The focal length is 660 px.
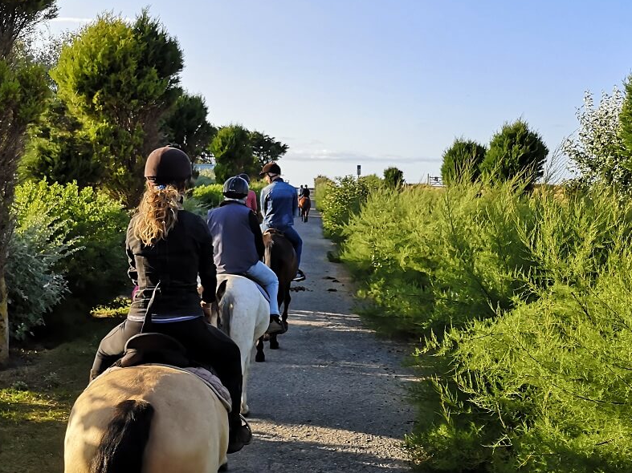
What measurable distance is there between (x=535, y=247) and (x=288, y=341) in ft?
18.6

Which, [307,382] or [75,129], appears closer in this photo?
[307,382]

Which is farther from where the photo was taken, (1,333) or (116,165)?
(116,165)

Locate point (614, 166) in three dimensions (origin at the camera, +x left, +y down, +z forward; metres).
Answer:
(-6.89, -1.61, 14.70)

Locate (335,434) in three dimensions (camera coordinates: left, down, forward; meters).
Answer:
(-0.20, 1.98, 6.74)

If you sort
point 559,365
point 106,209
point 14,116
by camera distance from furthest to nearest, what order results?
point 106,209, point 14,116, point 559,365

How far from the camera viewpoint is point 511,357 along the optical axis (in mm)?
4052

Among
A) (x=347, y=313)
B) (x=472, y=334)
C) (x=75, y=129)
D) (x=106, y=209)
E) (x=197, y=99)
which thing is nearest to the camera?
(x=472, y=334)

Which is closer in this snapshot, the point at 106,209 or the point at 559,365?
the point at 559,365

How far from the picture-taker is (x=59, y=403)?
7158 mm

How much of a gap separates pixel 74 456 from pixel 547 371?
231 cm

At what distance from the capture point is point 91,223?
34.6 feet

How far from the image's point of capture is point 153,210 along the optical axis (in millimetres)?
3932

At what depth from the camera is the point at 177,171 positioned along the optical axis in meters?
4.10

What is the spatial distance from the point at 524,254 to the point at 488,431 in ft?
6.13

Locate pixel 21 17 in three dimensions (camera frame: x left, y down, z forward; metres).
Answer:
(3.45, -2.59, 8.11)

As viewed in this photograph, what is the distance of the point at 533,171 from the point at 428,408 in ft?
35.2

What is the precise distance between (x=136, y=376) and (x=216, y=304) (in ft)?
5.31

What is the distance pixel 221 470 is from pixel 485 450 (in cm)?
220

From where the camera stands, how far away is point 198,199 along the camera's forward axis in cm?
2472

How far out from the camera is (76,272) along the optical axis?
403 inches

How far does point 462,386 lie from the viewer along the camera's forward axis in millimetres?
4210

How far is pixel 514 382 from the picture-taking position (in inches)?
151
